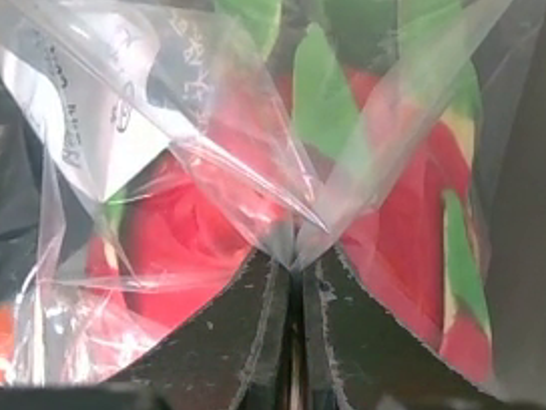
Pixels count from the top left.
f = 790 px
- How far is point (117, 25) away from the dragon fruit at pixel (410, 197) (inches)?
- It comes to 2.9 inches.
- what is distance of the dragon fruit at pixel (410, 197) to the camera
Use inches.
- Around 6.7 inches.
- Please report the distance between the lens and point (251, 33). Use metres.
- About 0.173 metres from the camera.
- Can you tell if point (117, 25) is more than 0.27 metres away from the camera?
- No.
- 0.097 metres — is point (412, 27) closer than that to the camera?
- No.
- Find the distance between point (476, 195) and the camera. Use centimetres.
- Depth: 22.0 centimetres.
